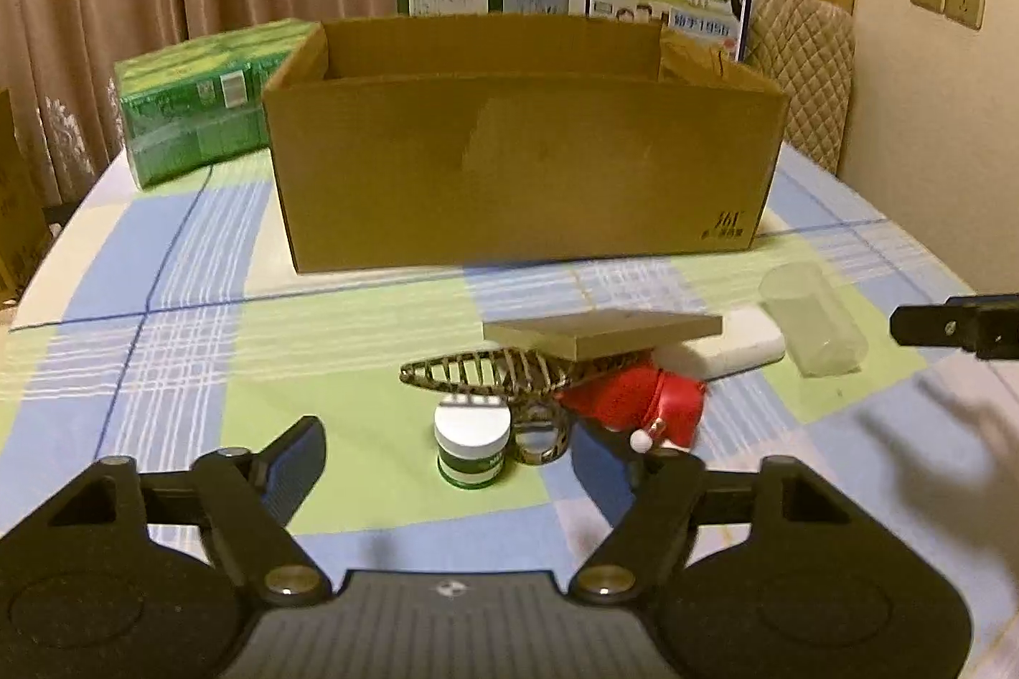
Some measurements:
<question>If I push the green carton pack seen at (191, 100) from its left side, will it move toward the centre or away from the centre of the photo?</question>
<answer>toward the centre</answer>
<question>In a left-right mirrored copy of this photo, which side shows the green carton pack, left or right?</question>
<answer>right</answer>
